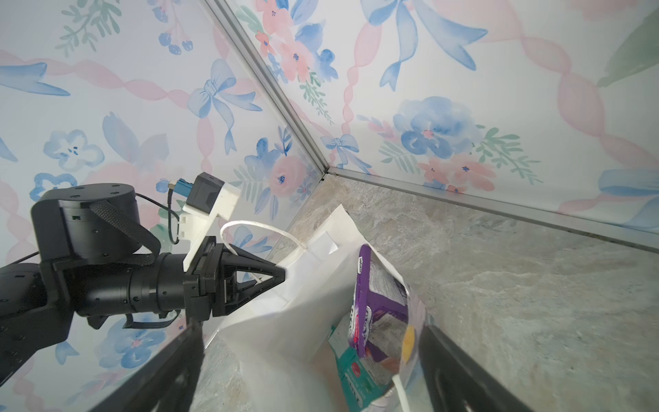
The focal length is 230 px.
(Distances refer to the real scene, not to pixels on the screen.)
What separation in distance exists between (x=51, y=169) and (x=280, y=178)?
1.618 ft

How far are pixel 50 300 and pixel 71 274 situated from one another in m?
0.03

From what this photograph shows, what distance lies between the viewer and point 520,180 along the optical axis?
15.82 inches

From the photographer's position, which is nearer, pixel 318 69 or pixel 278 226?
pixel 318 69

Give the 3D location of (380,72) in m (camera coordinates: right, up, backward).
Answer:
(0.124, 0.227, -0.417)

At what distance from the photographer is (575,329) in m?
0.31

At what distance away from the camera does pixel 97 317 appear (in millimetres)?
240

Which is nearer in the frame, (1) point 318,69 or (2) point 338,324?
(2) point 338,324

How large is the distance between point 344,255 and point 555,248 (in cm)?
34.2

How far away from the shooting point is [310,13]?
413 millimetres

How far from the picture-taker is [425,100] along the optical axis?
1.325 feet

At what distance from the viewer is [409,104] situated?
1.405ft

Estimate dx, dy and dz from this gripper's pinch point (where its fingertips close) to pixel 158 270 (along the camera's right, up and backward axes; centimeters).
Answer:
(-15.9, -1.2, -14.7)

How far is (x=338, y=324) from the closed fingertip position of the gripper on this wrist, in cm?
35.9

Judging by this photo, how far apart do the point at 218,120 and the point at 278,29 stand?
0.24m

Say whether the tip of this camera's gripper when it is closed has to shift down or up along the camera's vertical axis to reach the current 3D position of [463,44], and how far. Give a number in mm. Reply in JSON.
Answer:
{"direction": "up", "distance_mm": 254}

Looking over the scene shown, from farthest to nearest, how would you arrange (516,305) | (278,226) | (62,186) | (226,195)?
(278,226)
(62,186)
(516,305)
(226,195)

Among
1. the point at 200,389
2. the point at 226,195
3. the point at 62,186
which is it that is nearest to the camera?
the point at 226,195

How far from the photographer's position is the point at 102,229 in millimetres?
208

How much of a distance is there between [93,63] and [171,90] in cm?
12.4

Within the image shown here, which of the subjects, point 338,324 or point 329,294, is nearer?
point 329,294

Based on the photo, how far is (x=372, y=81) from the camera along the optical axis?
0.44m

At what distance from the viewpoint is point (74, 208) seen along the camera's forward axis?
0.20 metres

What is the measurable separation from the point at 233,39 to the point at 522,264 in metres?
0.72

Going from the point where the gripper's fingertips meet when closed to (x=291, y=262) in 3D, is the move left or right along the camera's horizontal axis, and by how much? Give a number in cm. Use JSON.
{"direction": "left", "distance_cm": 2.5}

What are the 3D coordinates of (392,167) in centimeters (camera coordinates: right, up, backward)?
(20.9, 9.4, -60.1)

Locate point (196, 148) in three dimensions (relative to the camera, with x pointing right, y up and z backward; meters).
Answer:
(-0.284, 0.134, -0.566)
